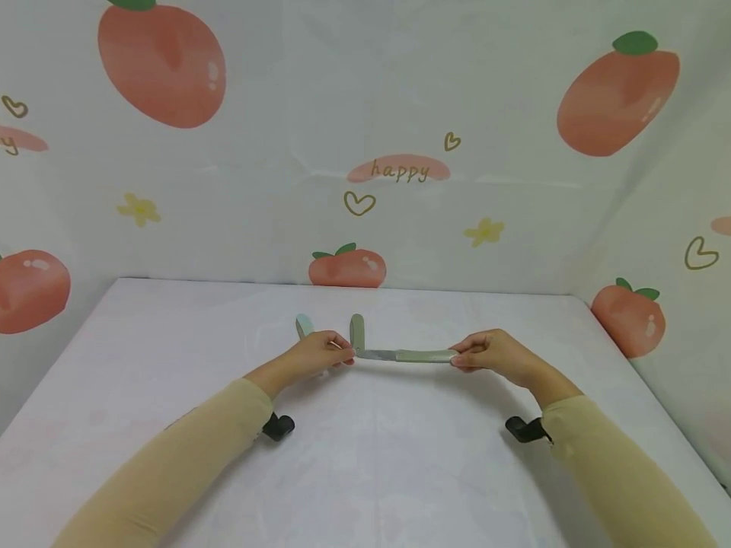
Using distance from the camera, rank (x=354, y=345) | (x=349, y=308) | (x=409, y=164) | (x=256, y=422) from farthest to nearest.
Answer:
(x=349, y=308) → (x=354, y=345) → (x=409, y=164) → (x=256, y=422)

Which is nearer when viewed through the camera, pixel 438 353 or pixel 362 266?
pixel 438 353

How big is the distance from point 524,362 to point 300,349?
1.041 ft

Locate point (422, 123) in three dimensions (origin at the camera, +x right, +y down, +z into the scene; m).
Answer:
(0.081, -0.239, 0.515)

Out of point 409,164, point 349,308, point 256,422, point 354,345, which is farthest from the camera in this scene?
point 349,308

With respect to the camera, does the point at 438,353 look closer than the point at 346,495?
No

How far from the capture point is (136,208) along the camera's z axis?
23.33 inches

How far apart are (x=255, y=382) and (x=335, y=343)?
163 millimetres

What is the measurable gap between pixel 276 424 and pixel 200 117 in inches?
19.03

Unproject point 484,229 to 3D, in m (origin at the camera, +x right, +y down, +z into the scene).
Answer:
(0.216, -0.090, 0.661)

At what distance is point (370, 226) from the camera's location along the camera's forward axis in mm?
641

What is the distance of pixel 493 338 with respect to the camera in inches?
21.95

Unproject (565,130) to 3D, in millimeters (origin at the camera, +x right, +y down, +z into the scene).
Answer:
(297, -237, 546)

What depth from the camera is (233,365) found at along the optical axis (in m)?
0.581

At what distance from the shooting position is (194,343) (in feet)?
1.954

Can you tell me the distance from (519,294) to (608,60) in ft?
1.549

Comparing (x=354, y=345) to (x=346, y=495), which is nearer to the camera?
(x=346, y=495)

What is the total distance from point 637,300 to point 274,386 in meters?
0.661

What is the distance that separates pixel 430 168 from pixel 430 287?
0.946 ft

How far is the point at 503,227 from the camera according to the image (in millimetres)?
662

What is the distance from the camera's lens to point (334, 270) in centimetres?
71.6

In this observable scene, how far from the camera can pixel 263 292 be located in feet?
2.359

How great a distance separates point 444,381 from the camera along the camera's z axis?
59.6 cm
